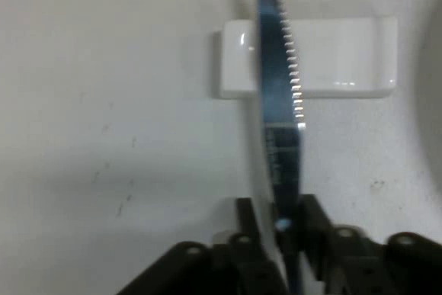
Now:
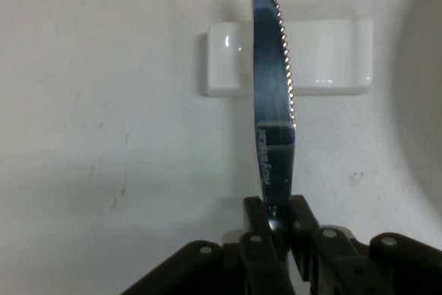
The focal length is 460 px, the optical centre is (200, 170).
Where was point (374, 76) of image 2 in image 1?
[398, 79]
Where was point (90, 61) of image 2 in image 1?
[97, 60]
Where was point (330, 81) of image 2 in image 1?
[352, 83]
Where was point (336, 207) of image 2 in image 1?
[355, 216]
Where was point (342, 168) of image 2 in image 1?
[362, 175]
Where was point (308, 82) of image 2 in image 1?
[327, 85]
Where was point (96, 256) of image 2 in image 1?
[102, 264]
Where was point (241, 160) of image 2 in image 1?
[255, 165]
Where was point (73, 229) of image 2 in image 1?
[78, 235]
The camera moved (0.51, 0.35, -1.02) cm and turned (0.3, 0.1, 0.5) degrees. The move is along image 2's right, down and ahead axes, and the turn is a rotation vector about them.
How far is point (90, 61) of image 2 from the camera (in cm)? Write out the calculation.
In image 1: (97, 60)
Lens distortion: small
With the camera's turn undone = (97, 60) rotated by (-0.3, -0.1, -0.5) degrees = (95, 63)
Disparity in x = 95 - 90 = 5 px, too small to triangulate
Depth by eye: about 23.7 cm
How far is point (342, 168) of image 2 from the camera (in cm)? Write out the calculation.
In image 1: (362, 175)
Lens distortion: small
With the camera's turn undone = (362, 175) rotated by (-0.3, -0.1, -0.5) degrees = (361, 176)
Disparity in x = 361 - 342 = 19 px
Pixels from centre = 361 - 200 = 161 px
Depth = (focal length * move right - pixels from centre * move ahead) / disparity = (460 * 0.51 - 161 * (-1.02)) / 19 = (234.6 - (-164.22)) / 19 = 398.82 / 19 = 21.0 cm
